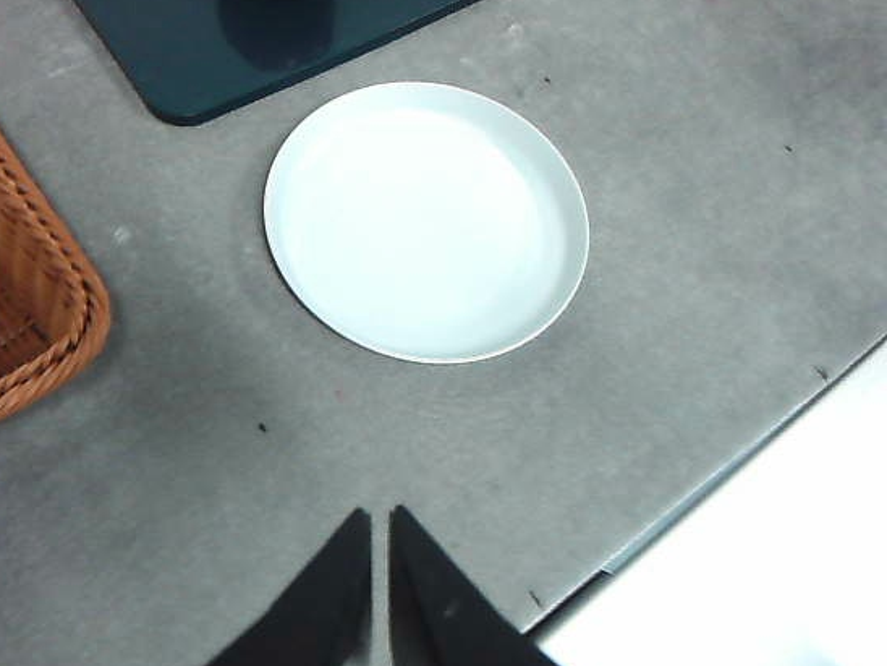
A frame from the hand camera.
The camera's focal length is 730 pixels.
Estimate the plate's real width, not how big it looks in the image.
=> 0.187 m.
